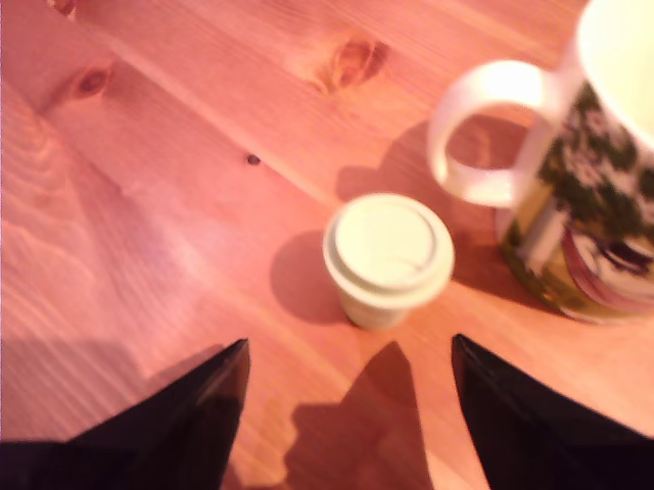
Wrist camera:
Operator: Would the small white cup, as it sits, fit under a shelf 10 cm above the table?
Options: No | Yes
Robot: Yes
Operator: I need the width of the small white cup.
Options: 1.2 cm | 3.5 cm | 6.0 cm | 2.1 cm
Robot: 3.5 cm
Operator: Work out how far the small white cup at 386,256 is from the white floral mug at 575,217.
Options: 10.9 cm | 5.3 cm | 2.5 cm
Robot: 5.3 cm
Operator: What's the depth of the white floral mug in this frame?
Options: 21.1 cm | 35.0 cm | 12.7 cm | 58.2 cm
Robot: 12.7 cm
